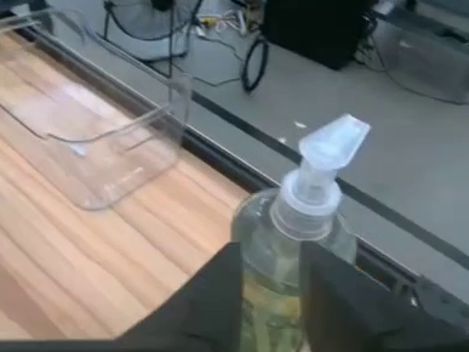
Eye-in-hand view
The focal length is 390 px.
Question: Say how far the tool tip is from the bottle at (282, 255). Use millimetres.
Answer: 74

